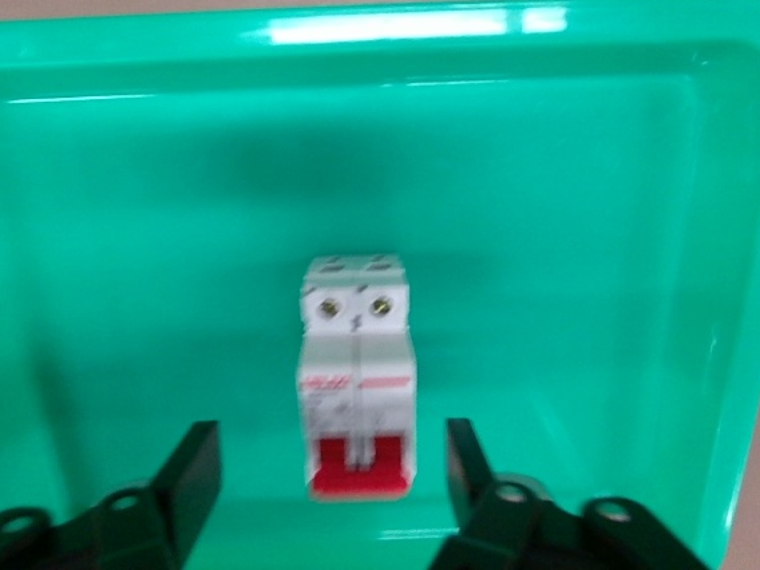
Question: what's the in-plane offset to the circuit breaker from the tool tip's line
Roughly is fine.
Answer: right by 1 centimetre, up by 2 centimetres

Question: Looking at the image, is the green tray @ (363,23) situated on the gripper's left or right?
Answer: right

